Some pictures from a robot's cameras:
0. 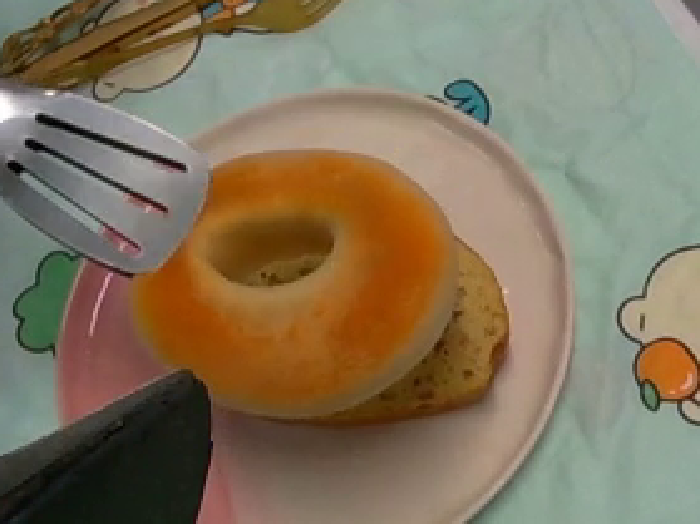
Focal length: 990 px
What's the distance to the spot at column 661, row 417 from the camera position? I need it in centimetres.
33.8 cm

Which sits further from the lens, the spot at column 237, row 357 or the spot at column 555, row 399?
the spot at column 555, row 399

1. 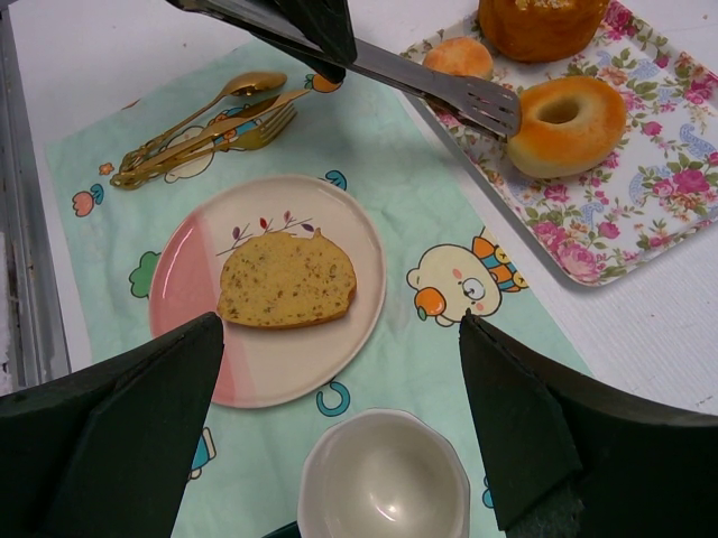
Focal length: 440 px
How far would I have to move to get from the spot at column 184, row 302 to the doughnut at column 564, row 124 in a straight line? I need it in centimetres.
34.4 cm

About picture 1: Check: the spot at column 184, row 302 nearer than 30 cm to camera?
no

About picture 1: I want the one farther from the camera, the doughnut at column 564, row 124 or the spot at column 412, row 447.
the doughnut at column 564, row 124

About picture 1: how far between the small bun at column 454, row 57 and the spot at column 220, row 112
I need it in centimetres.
24.7 cm

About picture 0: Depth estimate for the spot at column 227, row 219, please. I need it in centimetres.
30.5 cm

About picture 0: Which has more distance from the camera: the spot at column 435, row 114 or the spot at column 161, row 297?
the spot at column 435, row 114

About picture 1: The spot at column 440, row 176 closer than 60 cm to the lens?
yes

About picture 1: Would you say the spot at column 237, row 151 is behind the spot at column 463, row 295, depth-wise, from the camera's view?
yes

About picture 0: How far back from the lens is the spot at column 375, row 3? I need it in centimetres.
45.8 cm

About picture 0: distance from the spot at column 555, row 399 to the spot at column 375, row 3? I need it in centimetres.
20.9 cm

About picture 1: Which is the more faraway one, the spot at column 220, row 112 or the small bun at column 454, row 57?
the spot at column 220, row 112

